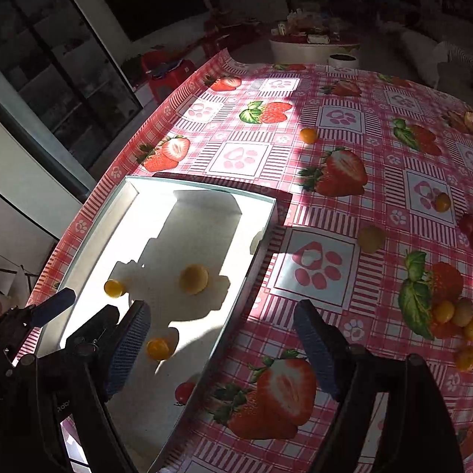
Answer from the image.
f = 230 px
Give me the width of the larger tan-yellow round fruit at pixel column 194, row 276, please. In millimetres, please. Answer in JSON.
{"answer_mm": 26}
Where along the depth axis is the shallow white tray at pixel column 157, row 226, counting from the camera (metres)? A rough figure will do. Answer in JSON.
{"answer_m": 0.26}
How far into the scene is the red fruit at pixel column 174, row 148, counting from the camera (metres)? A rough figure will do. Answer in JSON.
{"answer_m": 0.34}
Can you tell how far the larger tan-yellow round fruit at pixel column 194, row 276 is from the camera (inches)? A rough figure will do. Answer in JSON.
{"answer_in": 8}
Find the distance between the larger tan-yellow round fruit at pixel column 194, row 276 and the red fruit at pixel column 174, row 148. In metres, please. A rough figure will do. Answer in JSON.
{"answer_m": 0.24}
